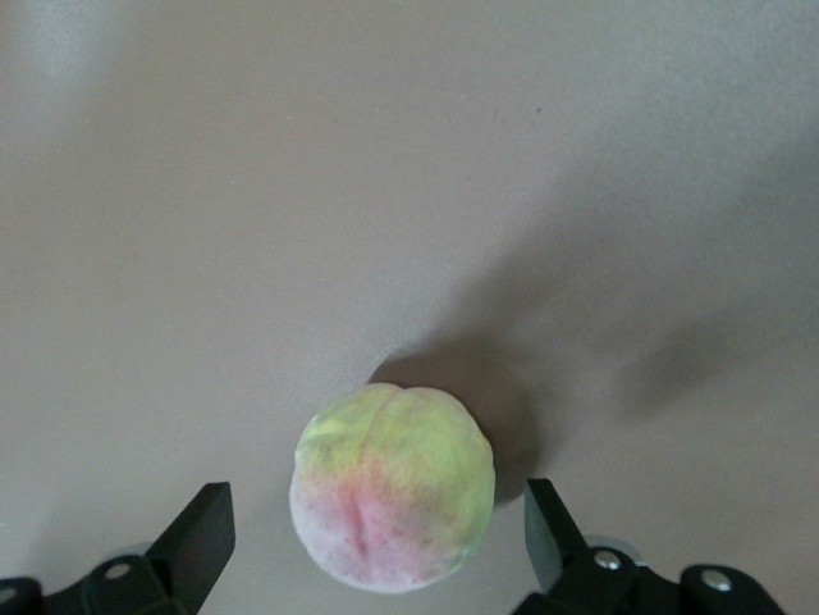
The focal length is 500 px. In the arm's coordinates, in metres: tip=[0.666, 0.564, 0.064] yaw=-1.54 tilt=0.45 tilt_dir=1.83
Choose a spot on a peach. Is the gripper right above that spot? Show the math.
Peach: at (393, 487)
Spot straight below the gripper: (380, 490)
Gap right in the image ≈ 0.004 m
Gap up in the image ≈ 0.001 m
Image right, in the arm's axes = (cos(yaw), sin(yaw)) = (cos(-1.54), sin(-1.54)) = (0.031, -1.000)
Image up, in the arm's axes = (-sin(yaw), cos(yaw)) = (1.000, 0.031)
Move = gap right * image right + gap up * image up = 0.004 * (0.031, -1.000) + 0.001 * (1.000, 0.031) = (0.001, -0.004) m
Goal = tip + move = (0.666, 0.564) + (0.001, -0.004) = (0.667, 0.560) m
Distance to move = sqrt(0.001^2 + (-0.004)^2) = 0.004 m
Lined up (within 0.02 m)? 0.004 < 0.02, so yes
